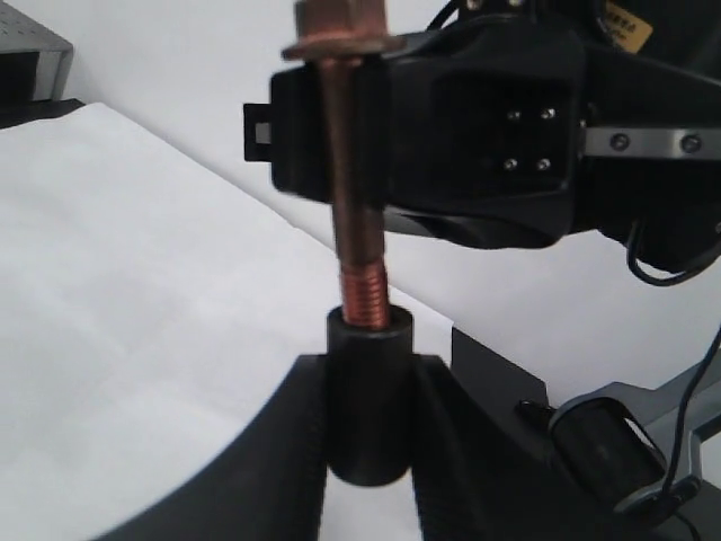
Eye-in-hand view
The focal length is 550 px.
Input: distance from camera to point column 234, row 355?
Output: roughly 0.503 m
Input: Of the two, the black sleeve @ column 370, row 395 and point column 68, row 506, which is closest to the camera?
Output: the black sleeve @ column 370, row 395
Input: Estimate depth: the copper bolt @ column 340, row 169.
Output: roughly 0.094 m
